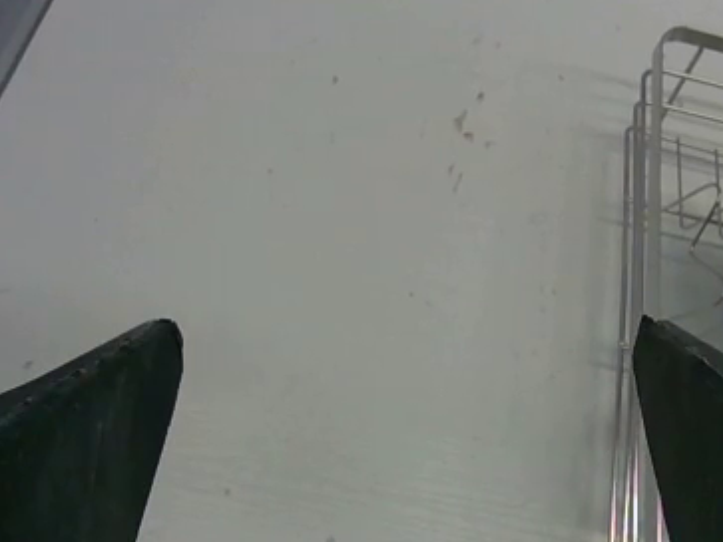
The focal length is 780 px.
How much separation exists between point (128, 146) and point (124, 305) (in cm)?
11.2

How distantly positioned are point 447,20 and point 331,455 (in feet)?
1.128

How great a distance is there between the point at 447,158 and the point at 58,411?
1.482ft

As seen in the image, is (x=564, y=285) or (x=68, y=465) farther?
(x=564, y=285)

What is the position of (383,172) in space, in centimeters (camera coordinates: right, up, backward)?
(1.6, 6.7, -53.0)

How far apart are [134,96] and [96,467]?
454 millimetres

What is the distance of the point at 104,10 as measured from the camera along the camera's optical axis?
56.4cm

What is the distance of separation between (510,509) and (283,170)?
0.258m

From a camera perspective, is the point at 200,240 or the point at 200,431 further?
the point at 200,240

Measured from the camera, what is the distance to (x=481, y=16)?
60.2 cm

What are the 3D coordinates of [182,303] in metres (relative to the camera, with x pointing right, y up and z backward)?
(-0.105, -0.019, -0.476)

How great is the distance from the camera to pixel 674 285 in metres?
0.514

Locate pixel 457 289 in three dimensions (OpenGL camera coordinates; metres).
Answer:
(0.062, -0.012, -0.498)

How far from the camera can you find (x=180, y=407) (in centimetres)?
45.0

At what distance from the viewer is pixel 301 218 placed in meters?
0.509

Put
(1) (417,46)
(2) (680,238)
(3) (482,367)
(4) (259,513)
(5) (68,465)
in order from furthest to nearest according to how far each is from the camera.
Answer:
(1) (417,46) → (2) (680,238) → (3) (482,367) → (4) (259,513) → (5) (68,465)

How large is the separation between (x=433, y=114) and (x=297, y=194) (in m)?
0.119

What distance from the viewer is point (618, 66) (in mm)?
595

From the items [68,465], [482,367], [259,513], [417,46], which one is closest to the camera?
[68,465]

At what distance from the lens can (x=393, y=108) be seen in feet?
1.815

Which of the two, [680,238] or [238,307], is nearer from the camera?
[238,307]

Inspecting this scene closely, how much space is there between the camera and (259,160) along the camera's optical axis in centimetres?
52.4

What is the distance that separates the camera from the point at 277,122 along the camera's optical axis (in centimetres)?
53.9
